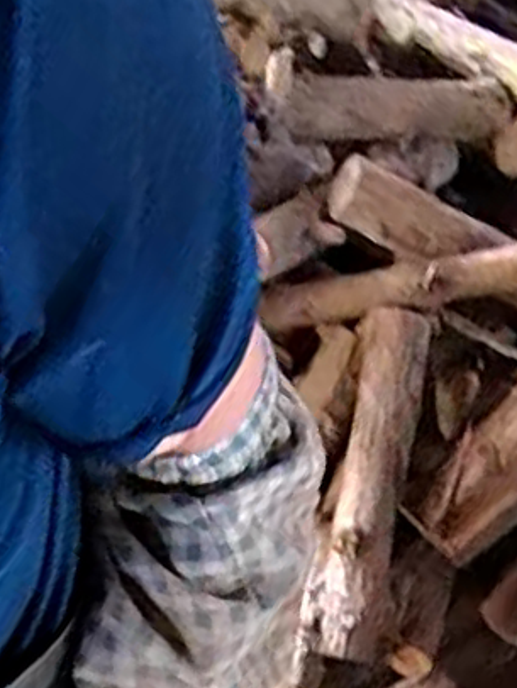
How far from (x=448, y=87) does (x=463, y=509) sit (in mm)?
655

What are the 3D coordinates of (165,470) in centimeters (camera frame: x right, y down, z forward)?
(-3.9, 5.3, 39.6)

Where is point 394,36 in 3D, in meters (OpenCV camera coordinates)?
(0.224, -0.488, 1.662)

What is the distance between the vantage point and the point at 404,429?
1.355 meters

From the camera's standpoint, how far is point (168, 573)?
15.90 inches

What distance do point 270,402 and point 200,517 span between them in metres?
0.058

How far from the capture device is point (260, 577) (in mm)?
416

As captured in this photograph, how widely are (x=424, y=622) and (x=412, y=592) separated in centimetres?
5.1

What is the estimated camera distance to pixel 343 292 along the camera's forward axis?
1.445m

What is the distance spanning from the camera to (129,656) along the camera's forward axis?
0.412 m

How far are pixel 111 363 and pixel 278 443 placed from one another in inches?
6.01

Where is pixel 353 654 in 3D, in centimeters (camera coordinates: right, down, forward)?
(13.0, 42.6, 126.0)

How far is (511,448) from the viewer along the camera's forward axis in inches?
52.60

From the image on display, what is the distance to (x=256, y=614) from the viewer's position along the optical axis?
41.1cm

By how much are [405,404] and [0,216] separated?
3.907 feet

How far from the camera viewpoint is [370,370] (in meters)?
1.331

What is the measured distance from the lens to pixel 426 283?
1373 mm
